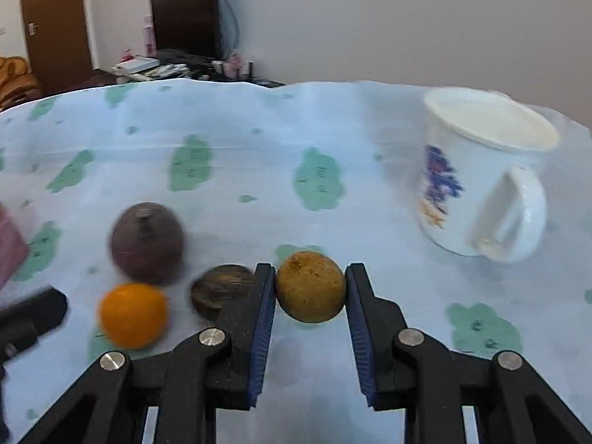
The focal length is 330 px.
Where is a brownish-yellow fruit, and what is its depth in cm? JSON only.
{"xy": [310, 286], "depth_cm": 10.7}
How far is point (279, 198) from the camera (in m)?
0.27
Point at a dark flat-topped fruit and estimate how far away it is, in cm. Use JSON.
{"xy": [217, 292], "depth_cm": 16.2}
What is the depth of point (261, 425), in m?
0.12
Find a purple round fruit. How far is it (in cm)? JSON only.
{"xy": [148, 251], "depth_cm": 17.2}
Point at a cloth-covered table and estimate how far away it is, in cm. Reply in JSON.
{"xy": [520, 275], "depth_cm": 19.5}
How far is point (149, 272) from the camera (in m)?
0.17
